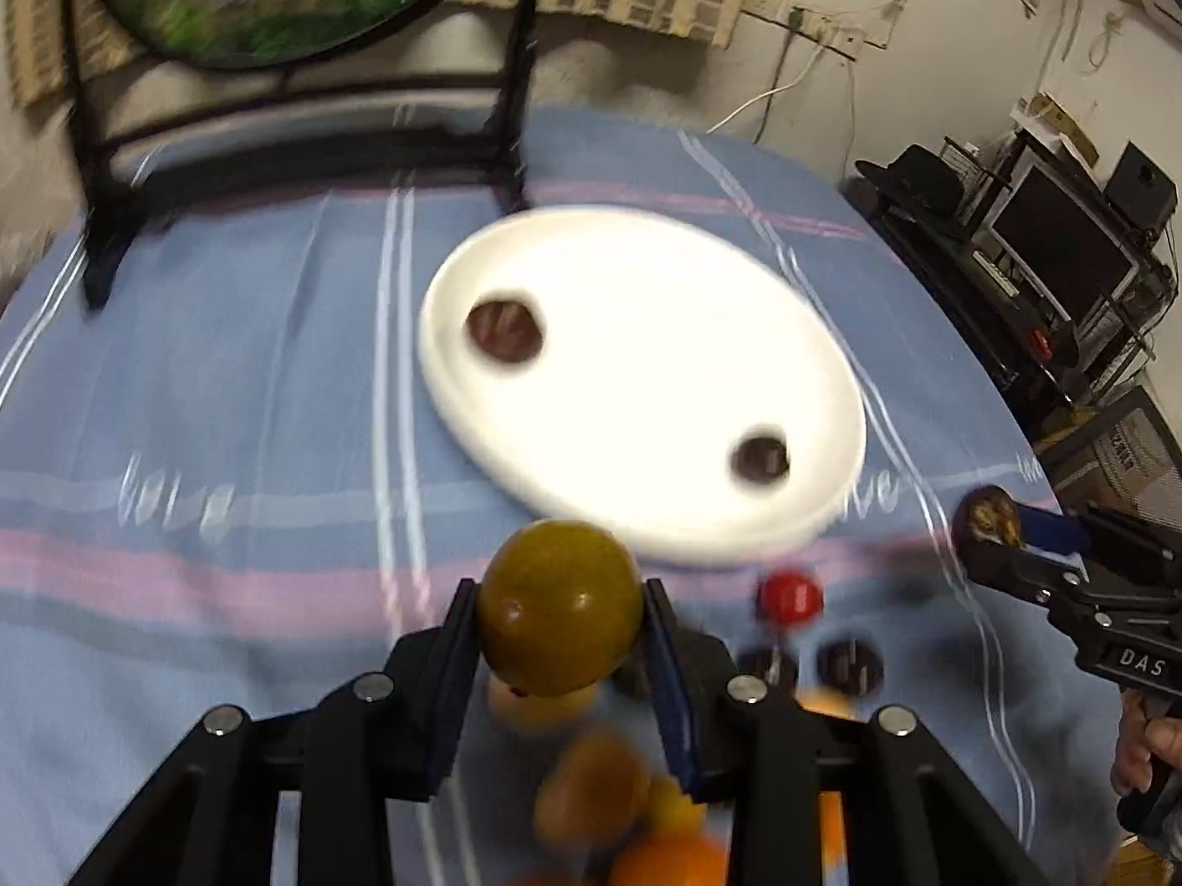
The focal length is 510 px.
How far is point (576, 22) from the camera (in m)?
0.715
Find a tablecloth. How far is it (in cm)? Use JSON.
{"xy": [182, 432], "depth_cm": 21.4}
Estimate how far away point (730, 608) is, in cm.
22.0
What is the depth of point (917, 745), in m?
0.054
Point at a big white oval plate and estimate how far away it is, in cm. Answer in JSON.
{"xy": [642, 382], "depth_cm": 28.3}
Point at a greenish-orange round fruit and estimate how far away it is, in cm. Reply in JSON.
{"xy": [559, 608], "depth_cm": 10.1}
